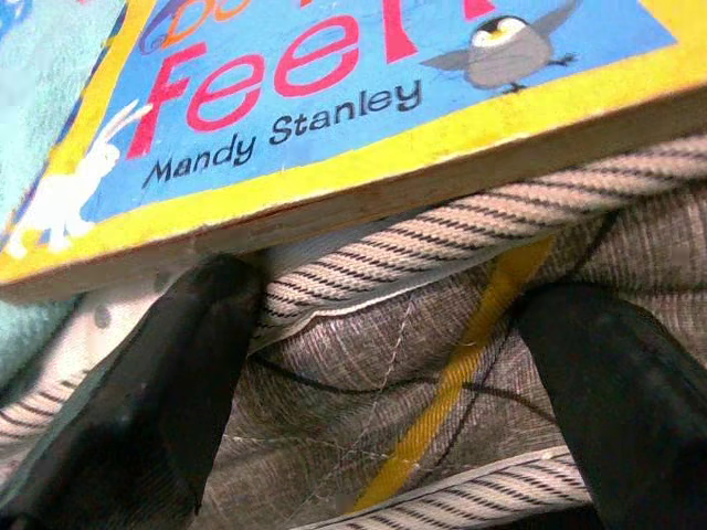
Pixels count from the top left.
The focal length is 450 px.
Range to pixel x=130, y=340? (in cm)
Around 6.7 centimeters.

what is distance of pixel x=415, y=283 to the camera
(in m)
Looks like 0.083 meters.

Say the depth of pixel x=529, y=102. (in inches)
Close to 2.6 inches.

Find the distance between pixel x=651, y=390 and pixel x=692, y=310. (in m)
Close to 0.037 meters.

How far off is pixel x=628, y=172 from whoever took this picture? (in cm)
The depth is 6.6 centimeters.

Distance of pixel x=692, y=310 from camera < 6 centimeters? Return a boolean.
False

